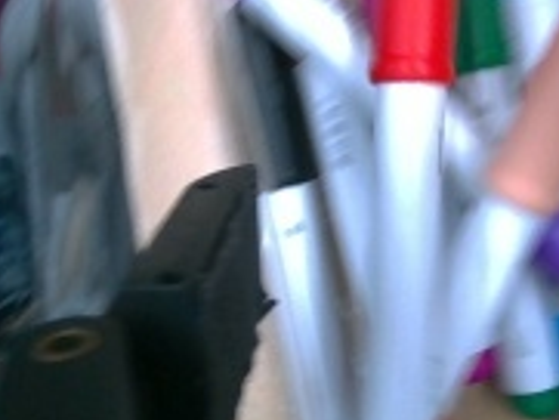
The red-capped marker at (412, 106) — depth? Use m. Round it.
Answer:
The depth is 0.14 meters.
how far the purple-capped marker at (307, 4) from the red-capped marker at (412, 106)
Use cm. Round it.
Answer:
Around 3 centimeters.
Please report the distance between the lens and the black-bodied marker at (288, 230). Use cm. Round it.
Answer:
The black-bodied marker at (288, 230) sits about 17 centimeters away.
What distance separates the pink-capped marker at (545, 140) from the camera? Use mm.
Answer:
124 millimeters, roughly.
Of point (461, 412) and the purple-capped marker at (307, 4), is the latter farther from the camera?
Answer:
no
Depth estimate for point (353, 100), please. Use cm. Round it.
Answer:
16 centimeters or so.
